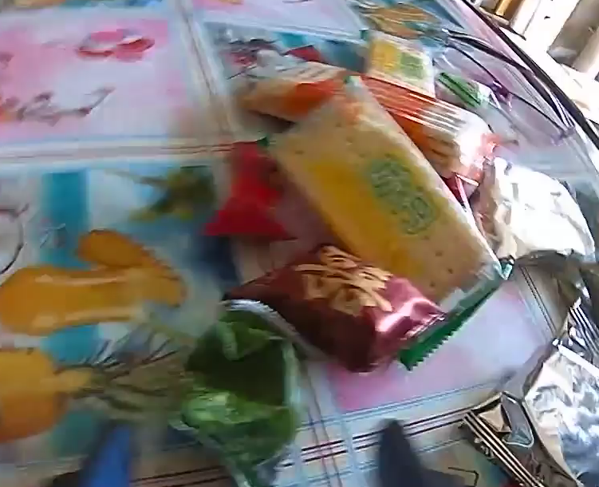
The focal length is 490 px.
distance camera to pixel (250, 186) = 7.6 inches
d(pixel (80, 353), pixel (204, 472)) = 2.3 inches
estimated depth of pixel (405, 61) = 12.9 inches
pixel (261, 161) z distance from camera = 7.9 inches
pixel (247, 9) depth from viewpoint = 13.7 inches
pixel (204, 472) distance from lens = 5.4 inches
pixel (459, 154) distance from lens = 8.6 inches
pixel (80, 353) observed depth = 5.9 inches
